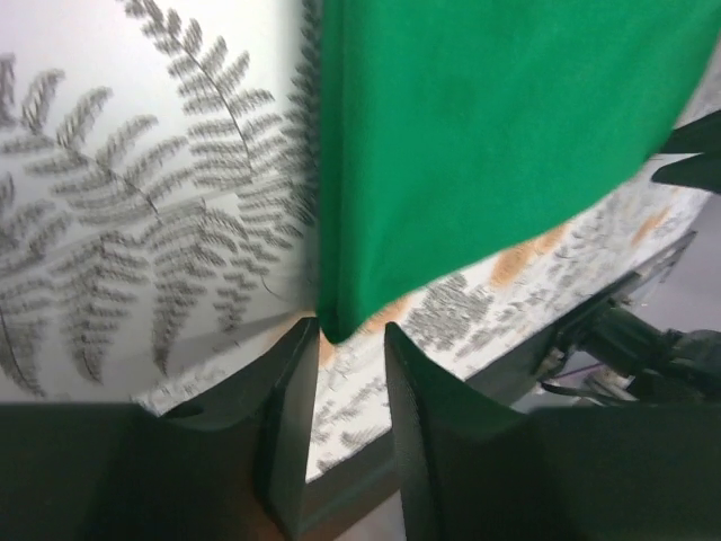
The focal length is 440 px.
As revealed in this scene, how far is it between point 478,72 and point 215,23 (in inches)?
3.01

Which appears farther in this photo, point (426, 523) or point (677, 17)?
point (677, 17)

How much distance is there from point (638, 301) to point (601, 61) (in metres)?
0.609

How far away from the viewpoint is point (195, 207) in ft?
0.355

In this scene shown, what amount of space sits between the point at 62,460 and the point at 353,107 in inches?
3.78

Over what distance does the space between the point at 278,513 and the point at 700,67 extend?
0.298 metres

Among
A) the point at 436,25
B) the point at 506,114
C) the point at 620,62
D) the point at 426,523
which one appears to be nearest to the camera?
the point at 426,523

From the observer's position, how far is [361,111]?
109 mm

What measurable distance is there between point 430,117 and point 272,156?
0.154ft

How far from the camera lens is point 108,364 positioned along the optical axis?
0.385 feet

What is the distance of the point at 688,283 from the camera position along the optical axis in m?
0.661

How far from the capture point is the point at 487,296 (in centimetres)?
26.3

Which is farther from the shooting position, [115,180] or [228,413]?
[115,180]

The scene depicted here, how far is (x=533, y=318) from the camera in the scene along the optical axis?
352mm

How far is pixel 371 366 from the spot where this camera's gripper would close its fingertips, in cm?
7.3

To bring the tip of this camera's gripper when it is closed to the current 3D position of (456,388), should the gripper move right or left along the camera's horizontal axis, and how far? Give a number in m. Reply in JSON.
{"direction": "right", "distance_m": 0.022}

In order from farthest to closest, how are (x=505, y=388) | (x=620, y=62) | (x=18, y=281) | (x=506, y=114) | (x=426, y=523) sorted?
(x=505, y=388), (x=620, y=62), (x=506, y=114), (x=18, y=281), (x=426, y=523)

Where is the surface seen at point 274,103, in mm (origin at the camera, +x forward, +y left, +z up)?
(106, 19, 41)

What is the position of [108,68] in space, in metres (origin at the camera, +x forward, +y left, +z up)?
(0.081, 0.045, 0.038)

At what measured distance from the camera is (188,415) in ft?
0.230

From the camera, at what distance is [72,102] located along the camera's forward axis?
80mm

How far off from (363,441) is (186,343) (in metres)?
0.164

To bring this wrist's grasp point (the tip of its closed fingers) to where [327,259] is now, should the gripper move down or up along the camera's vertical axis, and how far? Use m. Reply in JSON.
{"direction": "up", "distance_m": 0.023}

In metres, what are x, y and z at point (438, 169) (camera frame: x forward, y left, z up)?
(0.139, -0.027, 0.033)

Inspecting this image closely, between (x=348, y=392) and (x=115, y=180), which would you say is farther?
(x=348, y=392)

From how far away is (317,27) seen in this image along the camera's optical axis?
0.103 meters

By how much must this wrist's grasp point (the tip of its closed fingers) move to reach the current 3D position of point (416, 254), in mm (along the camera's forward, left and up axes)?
(5, -24, 25)
